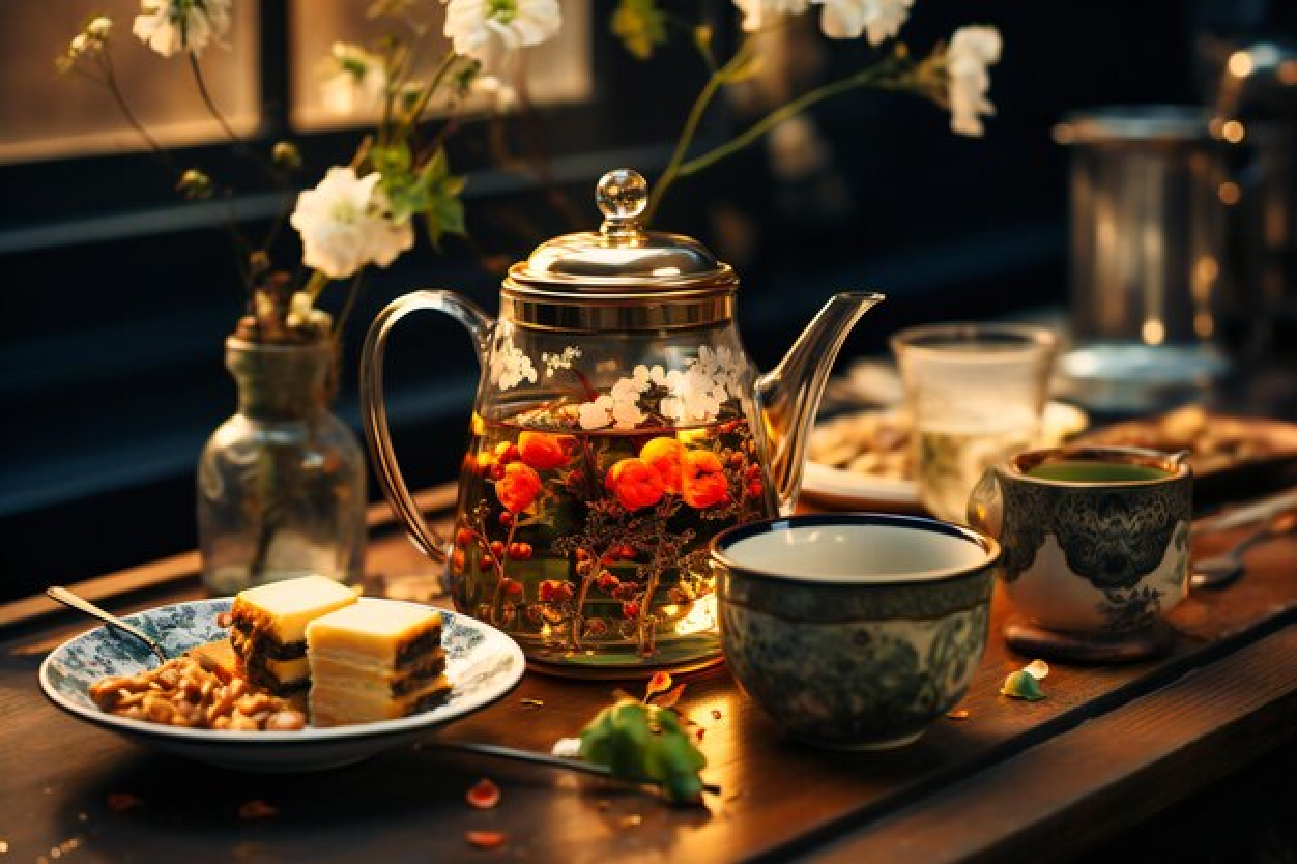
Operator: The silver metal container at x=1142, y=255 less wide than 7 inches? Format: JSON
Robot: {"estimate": true}
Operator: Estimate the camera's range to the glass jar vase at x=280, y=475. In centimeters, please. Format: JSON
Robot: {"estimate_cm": 131.0}
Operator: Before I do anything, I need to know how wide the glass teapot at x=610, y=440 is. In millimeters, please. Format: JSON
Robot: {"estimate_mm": 174}
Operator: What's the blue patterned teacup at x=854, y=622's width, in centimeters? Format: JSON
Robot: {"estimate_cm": 9.5}
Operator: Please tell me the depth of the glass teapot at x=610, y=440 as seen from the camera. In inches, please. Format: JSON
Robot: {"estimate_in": 46.0}
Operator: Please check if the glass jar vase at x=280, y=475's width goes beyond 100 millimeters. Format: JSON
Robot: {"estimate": false}
